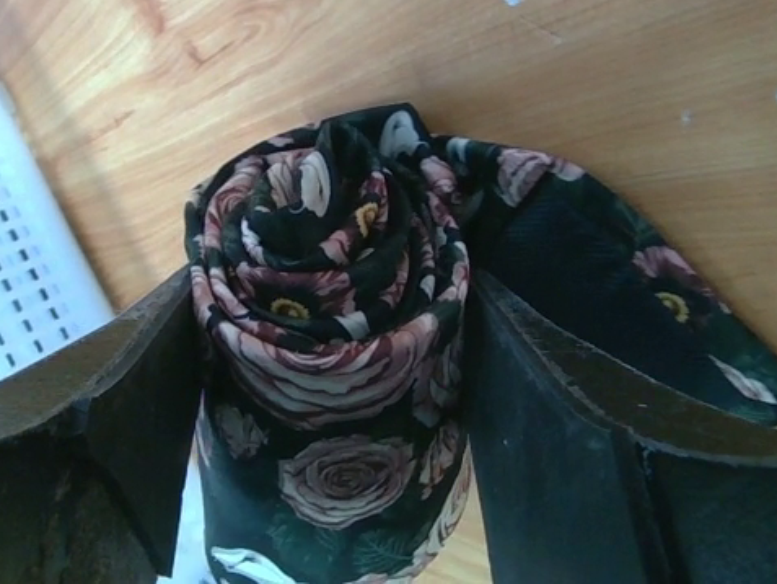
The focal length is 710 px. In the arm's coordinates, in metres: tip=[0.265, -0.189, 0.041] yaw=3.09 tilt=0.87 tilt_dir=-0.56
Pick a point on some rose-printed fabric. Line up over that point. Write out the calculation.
Rose-printed fabric: at (346, 221)
Spot straight below the gripper: (427, 230)
Error right in the picture ≈ 0.010 m, after correcting for the viewing angle (in raw pixels, the point is left of the landing spot)
Error up in the picture ≈ 0.023 m
Picture right, in the arm's axes = (cos(yaw), sin(yaw)) = (cos(3.09), sin(3.09)) = (-0.999, 0.052)
Picture up, in the arm's axes = (-sin(yaw), cos(yaw)) = (-0.052, -0.999)
Move = error right · picture right + error up · picture up = 0.010 · (-0.999, 0.052) + 0.023 · (-0.052, -0.999) = (-0.011, -0.022) m
Target = tip + move = (0.265, -0.189) + (-0.011, -0.022) = (0.254, -0.211) m
Length of the move = √((-0.011)² + (-0.022)²) = 0.025 m
Lined up to begin with (within 0.02 m)? 0.025 ≥ 0.02, so no
